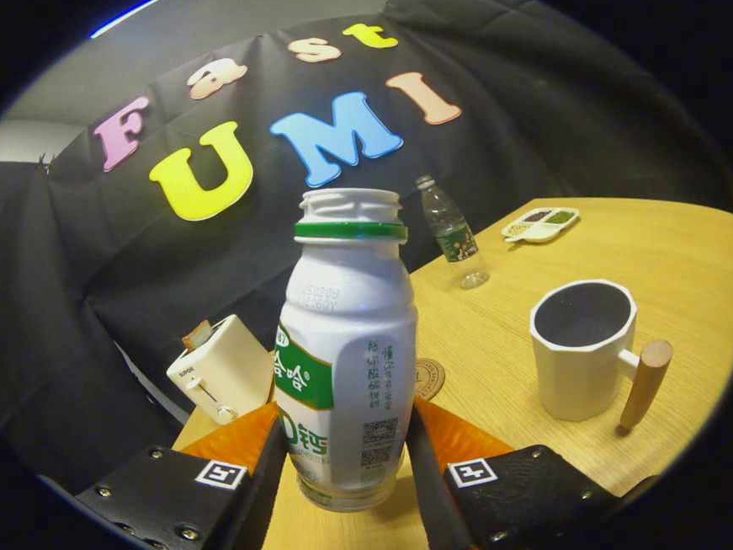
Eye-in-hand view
How far from the camera would you say the coaster near (430, 378) is?
A) 0.285 m
B) 1.276 m
C) 0.603 m
D) 2.697 m
Answer: A
The uncapped bottle near (346, 348) is how far from the camera?
A) 0.119 m
B) 0.051 m
C) 0.182 m
D) 0.078 m
Answer: D
How far apart are the coaster near (430, 378) and point (496, 169) in real space, point to point?
A) 0.573 m
B) 0.849 m
Answer: B
What's the camera's distance to point (496, 169)?
A) 0.455 m
B) 0.800 m
Answer: B
What's the depth of point (404, 95) in this frame?
A) 1.587 m
B) 7.538 m
C) 3.459 m
D) 0.728 m
Answer: D
Which is the more faraway one, point (326, 478) or point (445, 175)?
A) point (445, 175)
B) point (326, 478)
Answer: A
Looking at this photo, what's the depth of point (340, 178)?
A) 0.197 m
B) 0.103 m
C) 0.378 m
D) 0.723 m
Answer: D
